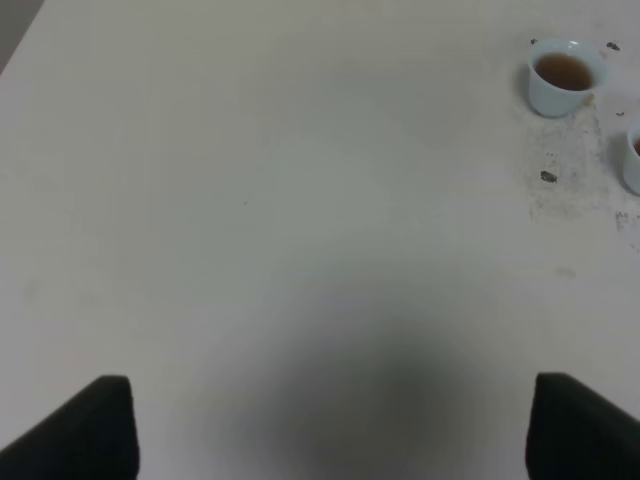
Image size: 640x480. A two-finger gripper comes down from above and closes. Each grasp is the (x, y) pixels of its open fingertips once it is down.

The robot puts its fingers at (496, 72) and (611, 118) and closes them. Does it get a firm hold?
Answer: Yes

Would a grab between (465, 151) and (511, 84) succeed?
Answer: No

